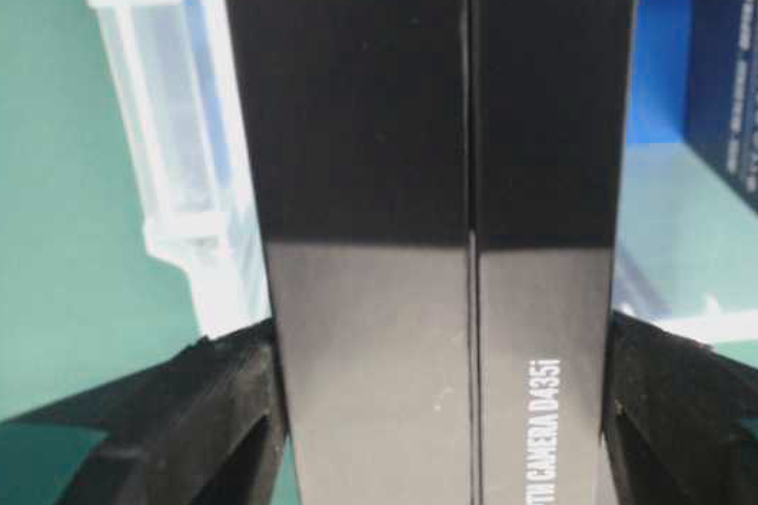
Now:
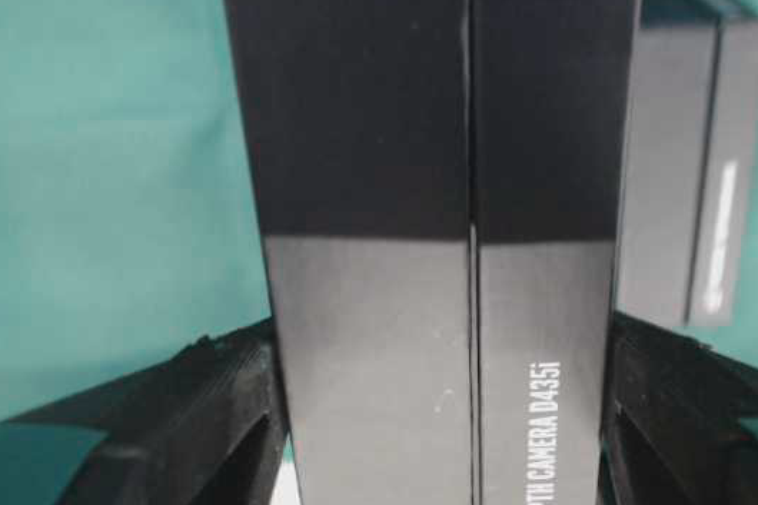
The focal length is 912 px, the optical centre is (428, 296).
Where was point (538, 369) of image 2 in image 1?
moved
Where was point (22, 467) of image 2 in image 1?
on the gripper
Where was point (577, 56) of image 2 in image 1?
moved
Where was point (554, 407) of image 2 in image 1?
moved
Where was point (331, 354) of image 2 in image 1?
moved
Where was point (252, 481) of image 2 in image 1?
on the gripper
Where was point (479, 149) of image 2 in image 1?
moved
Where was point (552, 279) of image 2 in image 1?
moved
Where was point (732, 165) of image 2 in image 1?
hidden
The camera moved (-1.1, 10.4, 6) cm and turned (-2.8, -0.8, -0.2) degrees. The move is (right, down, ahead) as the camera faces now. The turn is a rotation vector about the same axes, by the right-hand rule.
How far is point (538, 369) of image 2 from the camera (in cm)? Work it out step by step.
Same point in image 1: it moved, so can't triangulate
Estimated depth: about 14.9 cm
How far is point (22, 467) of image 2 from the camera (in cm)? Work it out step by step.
Same point in image 1: it moves with the camera, so can't triangulate
Estimated depth: about 9.3 cm
